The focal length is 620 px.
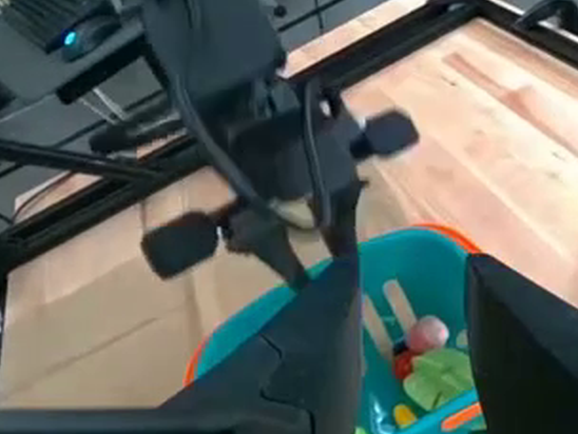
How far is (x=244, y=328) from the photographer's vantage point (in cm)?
48.3

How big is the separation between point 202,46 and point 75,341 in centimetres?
49.1

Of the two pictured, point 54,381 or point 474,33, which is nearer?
point 54,381

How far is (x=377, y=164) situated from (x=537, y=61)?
24.3 cm

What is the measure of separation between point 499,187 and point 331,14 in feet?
9.480

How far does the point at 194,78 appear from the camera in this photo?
0.307m

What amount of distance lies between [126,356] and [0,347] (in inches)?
7.52

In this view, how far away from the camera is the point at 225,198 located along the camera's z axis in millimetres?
779

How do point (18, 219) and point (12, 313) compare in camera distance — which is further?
point (18, 219)

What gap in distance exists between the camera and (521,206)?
575 mm

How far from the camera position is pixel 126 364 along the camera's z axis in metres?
0.645

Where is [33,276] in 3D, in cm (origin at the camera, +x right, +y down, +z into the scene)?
(-32.0, 7.4, 83.4)

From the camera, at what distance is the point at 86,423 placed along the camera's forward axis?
0.125ft

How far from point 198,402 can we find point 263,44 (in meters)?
0.268

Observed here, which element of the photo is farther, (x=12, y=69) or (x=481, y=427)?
(x=12, y=69)

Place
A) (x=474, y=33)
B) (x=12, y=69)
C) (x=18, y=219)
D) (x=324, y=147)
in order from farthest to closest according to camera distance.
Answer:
(x=12, y=69) → (x=18, y=219) → (x=474, y=33) → (x=324, y=147)

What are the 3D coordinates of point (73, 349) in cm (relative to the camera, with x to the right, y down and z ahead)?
(-22.5, 13.8, 69.7)

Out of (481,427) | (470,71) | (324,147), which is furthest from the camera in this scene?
(470,71)

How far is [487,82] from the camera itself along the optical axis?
0.739 m

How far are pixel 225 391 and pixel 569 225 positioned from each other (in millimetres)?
541

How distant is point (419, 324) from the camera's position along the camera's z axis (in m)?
0.495

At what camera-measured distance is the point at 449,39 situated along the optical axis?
2.790 feet

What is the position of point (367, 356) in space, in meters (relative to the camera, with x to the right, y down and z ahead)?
(0.067, 0.115, 0.518)
